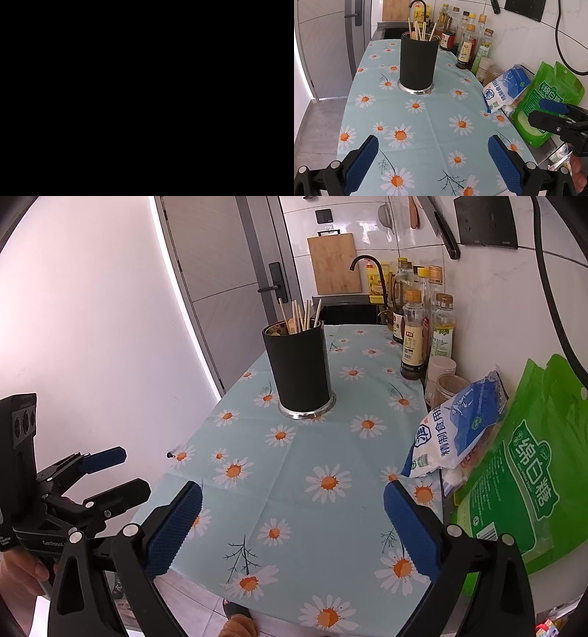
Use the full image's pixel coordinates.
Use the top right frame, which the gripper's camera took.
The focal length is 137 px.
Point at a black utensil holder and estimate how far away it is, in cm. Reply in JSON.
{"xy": [417, 66], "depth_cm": 36.2}
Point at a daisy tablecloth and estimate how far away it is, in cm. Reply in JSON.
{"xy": [433, 128], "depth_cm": 32.6}
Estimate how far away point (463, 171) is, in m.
0.247
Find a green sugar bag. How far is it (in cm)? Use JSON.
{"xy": [532, 102], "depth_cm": 31.2}
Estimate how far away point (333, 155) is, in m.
0.956
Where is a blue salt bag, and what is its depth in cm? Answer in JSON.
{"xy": [506, 88], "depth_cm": 39.5}
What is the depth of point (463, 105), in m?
0.407
